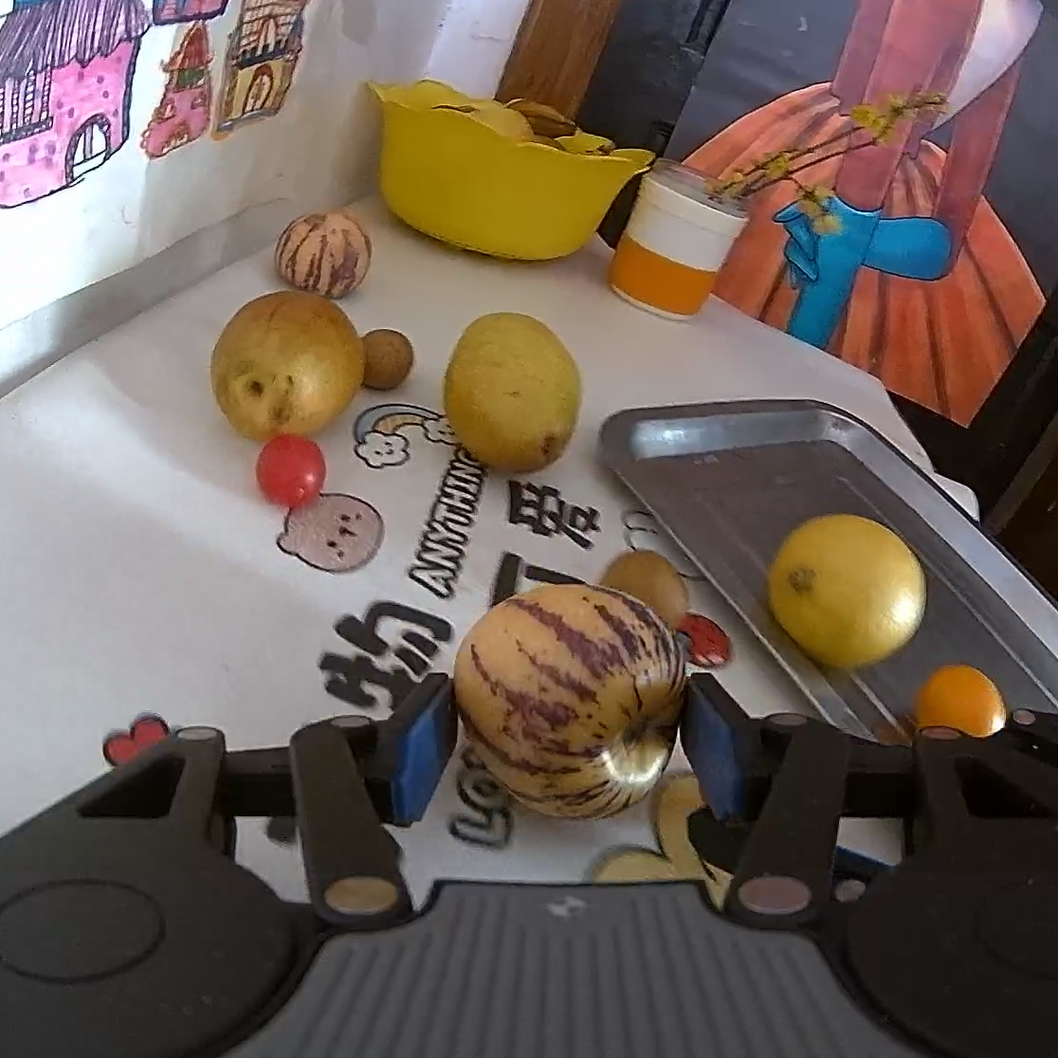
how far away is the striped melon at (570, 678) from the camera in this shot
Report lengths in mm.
124 mm

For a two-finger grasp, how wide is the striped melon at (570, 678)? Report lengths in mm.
44 mm

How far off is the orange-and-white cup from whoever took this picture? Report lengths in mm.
457 mm

